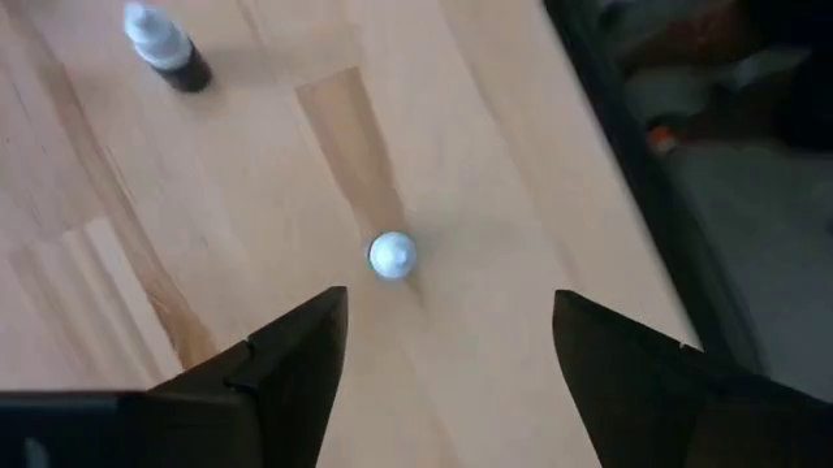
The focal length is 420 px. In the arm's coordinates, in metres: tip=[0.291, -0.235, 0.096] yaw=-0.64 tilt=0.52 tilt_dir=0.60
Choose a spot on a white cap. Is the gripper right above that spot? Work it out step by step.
White cap: pixel (392, 255)
Where the gripper would land: (408, 306)
Error right in the picture: about -0.011 m
Error up in the picture: about 0.020 m
Picture right, in the arm's axes = (cos(yaw), sin(yaw)) = (cos(-0.64), sin(-0.64)) = (0.802, -0.597)
Picture up, in the arm's axes = (-sin(yaw), cos(yaw)) = (0.597, 0.802)
Move = error right * picture right + error up * picture up = -0.011 * (0.802, -0.597) + 0.020 * (0.597, 0.802) = (0.003, 0.023) m
New position = tip + move = (0.291, -0.235) + (0.003, 0.023) = (0.294, -0.212) m
Length of the move = sqrt(0.003^2 + 0.023^2) = 0.023 m
Lined up (within 0.02 m)? 0.023 >= 0.02, so no
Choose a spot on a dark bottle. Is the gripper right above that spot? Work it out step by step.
Dark bottle: pixel (167, 51)
Where the gripper would land: (408, 306)
Error right in the picture: about -0.093 m
Error up in the picture: about 0.092 m
Picture right, in the arm's axes = (cos(yaw), sin(yaw)) = (cos(-0.64), sin(-0.64)) = (0.802, -0.597)
Picture up, in the arm's axes = (-sin(yaw), cos(yaw)) = (0.597, 0.802)
Move = error right * picture right + error up * picture up = -0.093 * (0.802, -0.597) + 0.092 * (0.597, 0.802) = (-0.020, 0.129) m
New position = tip + move = (0.291, -0.235) + (-0.020, 0.129) = (0.271, -0.106) m
Length of the move = sqrt((-0.020)^2 + 0.129^2) = 0.131 m
Lined up (within 0.02 m)? 0.131 >= 0.02, so no
